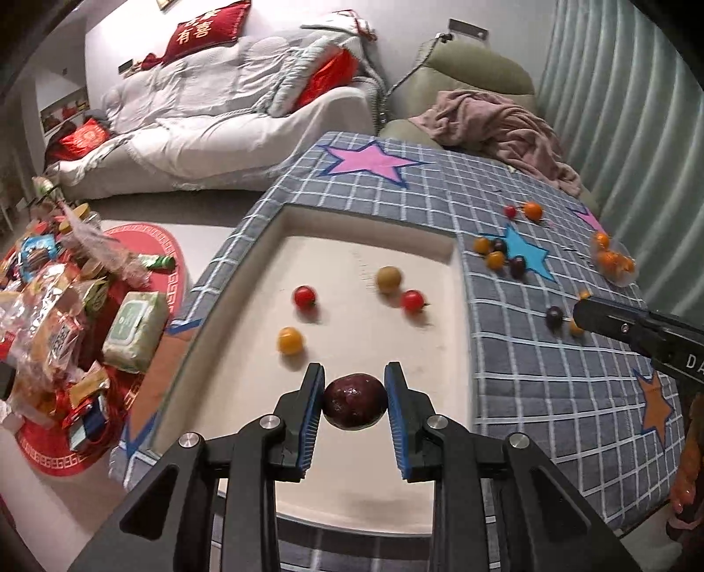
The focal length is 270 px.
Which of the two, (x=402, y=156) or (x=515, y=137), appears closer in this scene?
(x=402, y=156)

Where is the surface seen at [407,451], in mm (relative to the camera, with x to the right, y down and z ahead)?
(15, 44, 70)

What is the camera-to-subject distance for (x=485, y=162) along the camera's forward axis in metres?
0.573

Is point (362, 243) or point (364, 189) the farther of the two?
point (364, 189)

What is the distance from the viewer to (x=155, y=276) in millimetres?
502

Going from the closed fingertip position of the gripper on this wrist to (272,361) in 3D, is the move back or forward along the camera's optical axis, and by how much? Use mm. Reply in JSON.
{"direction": "forward", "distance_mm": 77}

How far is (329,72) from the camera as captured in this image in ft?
2.727

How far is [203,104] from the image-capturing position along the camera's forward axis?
118.6cm

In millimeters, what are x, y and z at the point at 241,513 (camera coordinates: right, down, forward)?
(-25, 47, 42)

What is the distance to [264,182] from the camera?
1049 millimetres

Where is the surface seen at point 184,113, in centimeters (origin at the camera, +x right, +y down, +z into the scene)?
(-112.3, -123.3, 119.5)

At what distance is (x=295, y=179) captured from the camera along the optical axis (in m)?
0.405

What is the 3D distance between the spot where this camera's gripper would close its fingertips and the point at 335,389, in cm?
2.5

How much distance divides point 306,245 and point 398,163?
315mm

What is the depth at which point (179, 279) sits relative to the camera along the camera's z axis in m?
0.506

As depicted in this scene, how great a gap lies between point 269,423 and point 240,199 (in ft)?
4.782

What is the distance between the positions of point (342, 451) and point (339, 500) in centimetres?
3.7

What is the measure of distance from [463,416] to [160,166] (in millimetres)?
1557

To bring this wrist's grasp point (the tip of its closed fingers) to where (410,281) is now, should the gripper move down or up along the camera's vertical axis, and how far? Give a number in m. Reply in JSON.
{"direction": "up", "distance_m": 0.055}

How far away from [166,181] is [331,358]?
145.8 cm

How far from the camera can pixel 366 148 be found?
531 millimetres

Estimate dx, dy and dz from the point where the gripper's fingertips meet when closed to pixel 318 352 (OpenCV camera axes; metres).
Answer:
(-0.030, 0.007, 0.086)

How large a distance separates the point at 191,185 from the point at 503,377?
1.450 m

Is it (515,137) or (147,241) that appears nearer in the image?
(147,241)

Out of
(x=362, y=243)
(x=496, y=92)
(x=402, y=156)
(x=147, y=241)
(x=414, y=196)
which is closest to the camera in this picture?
(x=362, y=243)

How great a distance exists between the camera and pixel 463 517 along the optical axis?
42 millimetres

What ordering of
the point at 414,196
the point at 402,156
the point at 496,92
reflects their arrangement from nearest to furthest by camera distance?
the point at 414,196 < the point at 402,156 < the point at 496,92
